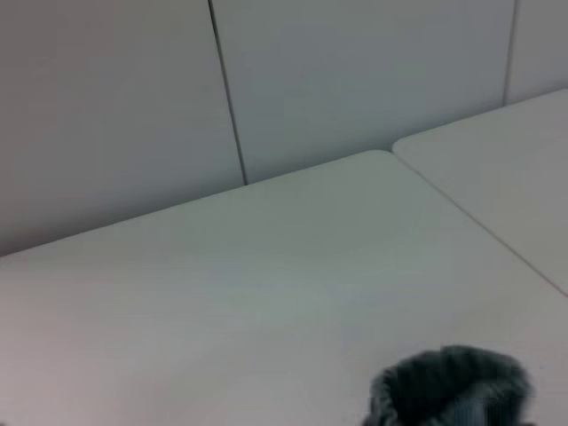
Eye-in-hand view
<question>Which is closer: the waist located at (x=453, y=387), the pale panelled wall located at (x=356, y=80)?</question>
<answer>The waist.</answer>
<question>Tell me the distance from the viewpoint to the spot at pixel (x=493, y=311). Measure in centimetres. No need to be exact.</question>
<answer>About 46 cm.</answer>
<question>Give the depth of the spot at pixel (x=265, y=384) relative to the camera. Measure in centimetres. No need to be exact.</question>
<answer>About 43 cm.</answer>
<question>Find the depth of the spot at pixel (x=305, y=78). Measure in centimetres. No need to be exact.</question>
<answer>About 64 cm.</answer>
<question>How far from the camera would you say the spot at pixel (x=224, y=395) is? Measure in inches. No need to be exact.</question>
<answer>About 17 in.</answer>
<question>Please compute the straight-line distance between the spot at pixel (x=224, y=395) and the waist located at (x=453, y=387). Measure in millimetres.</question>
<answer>About 174 mm.</answer>
